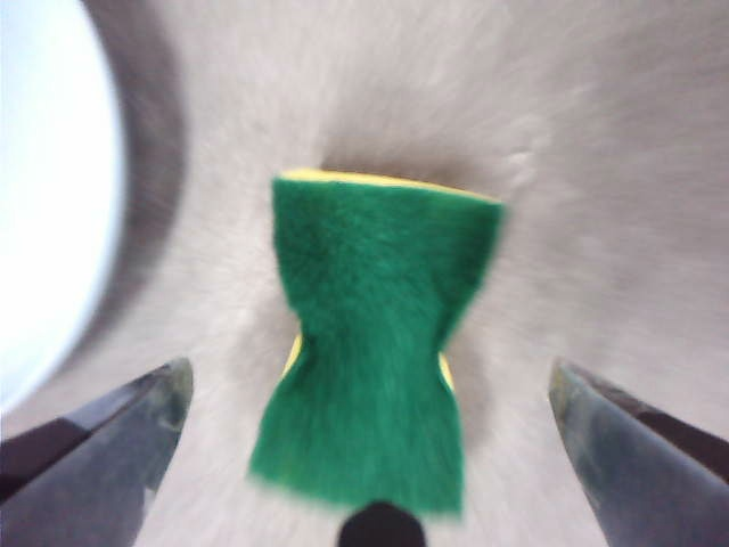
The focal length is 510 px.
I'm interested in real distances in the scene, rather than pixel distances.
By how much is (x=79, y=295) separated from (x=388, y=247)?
0.350 ft

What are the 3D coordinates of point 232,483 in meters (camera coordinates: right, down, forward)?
(-0.052, 0.079, 0.192)

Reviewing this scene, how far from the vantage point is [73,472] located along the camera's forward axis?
0.085 metres

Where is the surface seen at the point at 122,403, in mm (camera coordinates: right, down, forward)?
(-49, 26, 101)

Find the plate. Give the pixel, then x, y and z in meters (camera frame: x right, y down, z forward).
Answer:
[46,205], at (-0.113, -0.023, 0.178)

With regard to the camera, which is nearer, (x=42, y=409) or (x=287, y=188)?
(x=287, y=188)

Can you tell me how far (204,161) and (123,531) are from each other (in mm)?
122

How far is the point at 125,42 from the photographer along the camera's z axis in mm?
180

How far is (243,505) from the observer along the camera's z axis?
0.192m

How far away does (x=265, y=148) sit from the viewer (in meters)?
0.181

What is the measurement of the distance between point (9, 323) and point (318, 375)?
0.116 m

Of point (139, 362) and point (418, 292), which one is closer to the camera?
point (418, 292)

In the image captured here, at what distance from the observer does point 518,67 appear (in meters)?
0.173

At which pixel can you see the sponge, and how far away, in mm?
(371, 341), 149 mm

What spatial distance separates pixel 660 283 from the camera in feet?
0.579

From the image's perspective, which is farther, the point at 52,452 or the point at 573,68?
the point at 573,68

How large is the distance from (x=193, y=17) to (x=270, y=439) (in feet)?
0.471

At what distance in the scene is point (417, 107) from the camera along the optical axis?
17.6cm

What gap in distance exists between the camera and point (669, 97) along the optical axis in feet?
0.561
